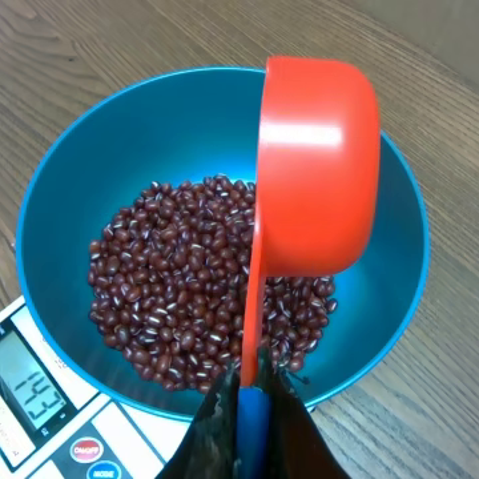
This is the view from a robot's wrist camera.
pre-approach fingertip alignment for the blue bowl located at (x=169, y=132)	5.3cm left, 2.6cm up.
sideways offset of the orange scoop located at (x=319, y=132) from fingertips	1.3cm right.
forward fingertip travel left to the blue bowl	16.4cm.
